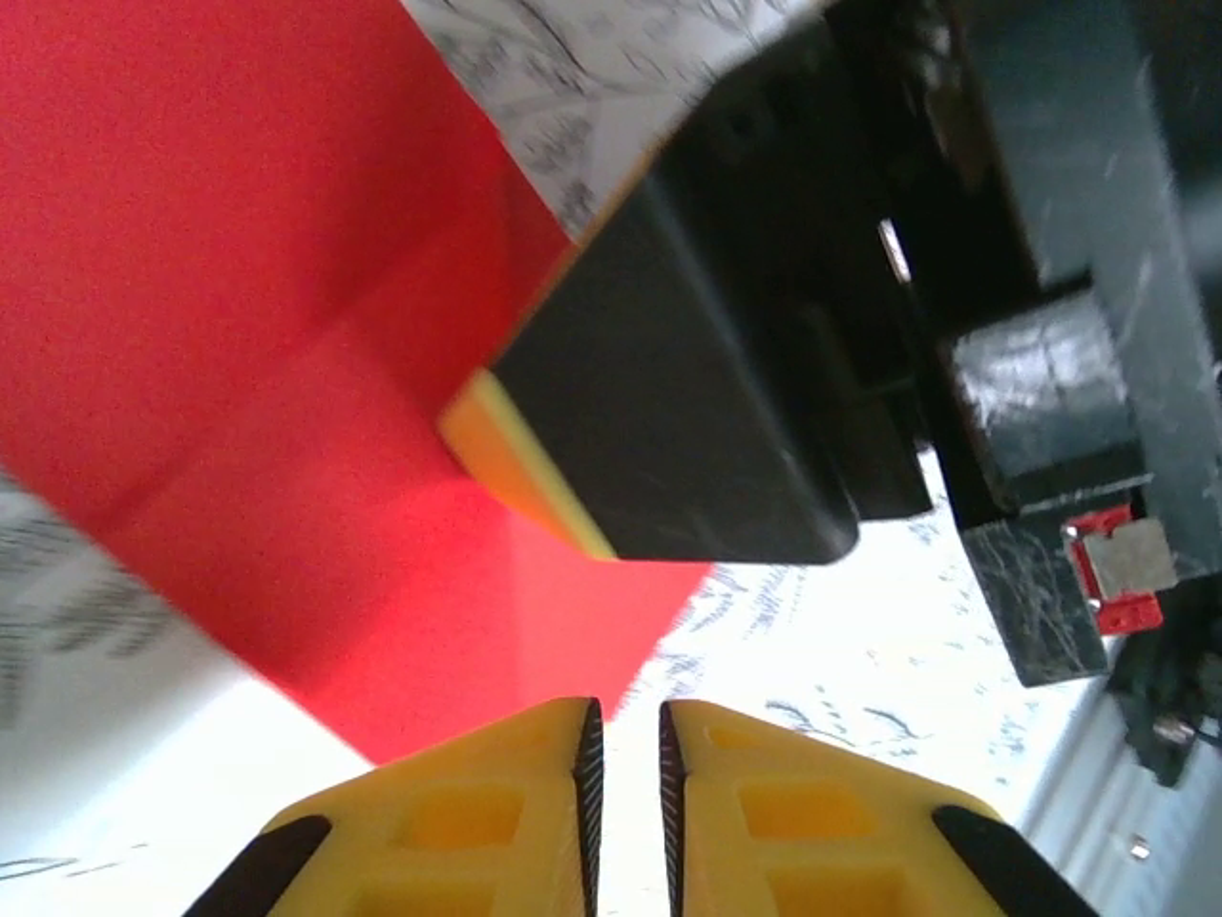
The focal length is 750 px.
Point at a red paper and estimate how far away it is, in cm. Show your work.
Pixel: (273, 234)
Endpoints: (17, 474), (563, 245)
Size in the image = sqrt((563 - 17)^2 + (474 - 245)^2) = 592 px
Real size: about 9.9 cm
Distance from the camera = focal length * real size / size in the image = 750 * 9.9 / 592 = 12.5 cm
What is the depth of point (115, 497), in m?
0.110
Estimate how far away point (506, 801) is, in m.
0.068
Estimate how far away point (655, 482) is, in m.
0.103
